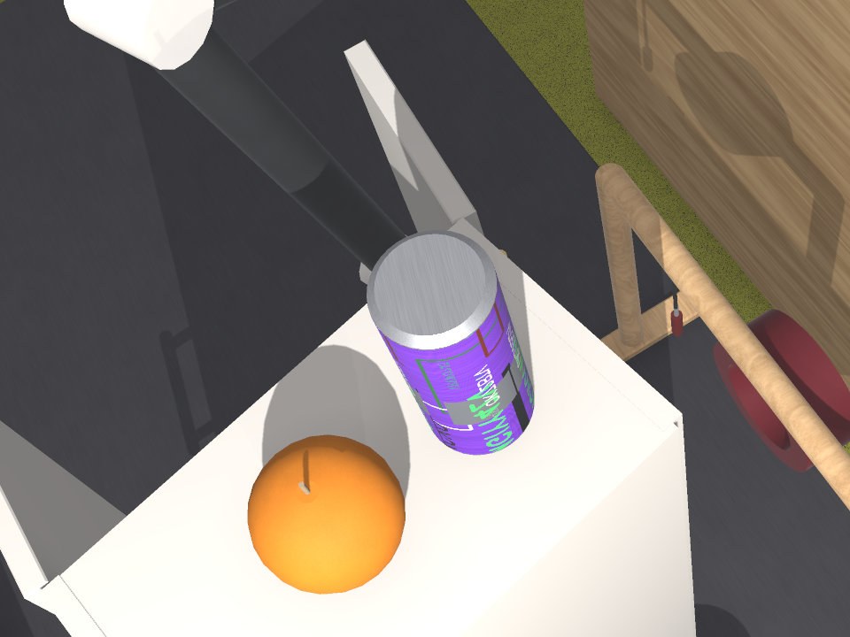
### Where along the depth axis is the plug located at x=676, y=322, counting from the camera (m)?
1.10

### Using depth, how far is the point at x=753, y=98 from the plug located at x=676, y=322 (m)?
0.86

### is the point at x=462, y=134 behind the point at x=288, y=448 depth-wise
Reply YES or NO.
YES

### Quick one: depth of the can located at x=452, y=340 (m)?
0.53

